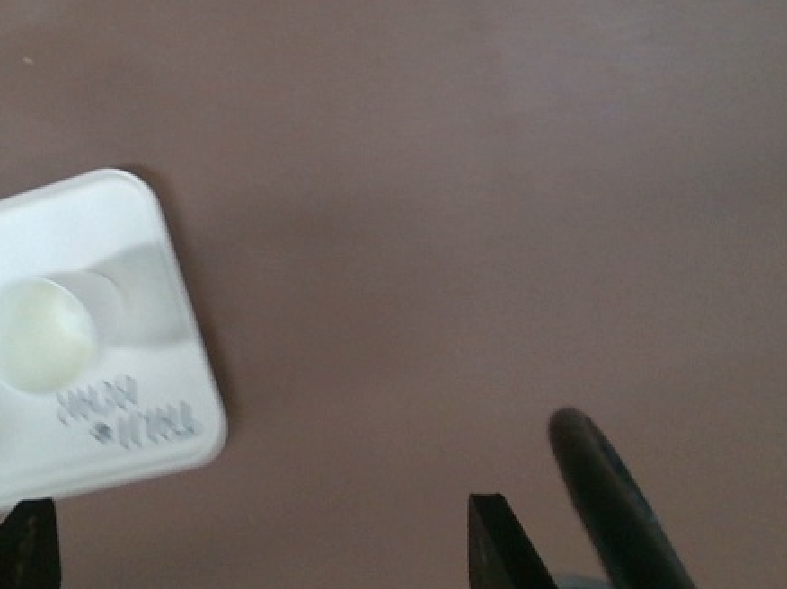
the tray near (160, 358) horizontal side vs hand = Left.
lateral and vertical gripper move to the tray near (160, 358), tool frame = 93 millimeters to the left, 57 millimeters down.
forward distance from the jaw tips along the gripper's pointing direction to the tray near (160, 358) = 340 millimeters.
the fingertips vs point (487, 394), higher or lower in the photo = Lower.
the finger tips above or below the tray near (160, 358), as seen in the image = Below.
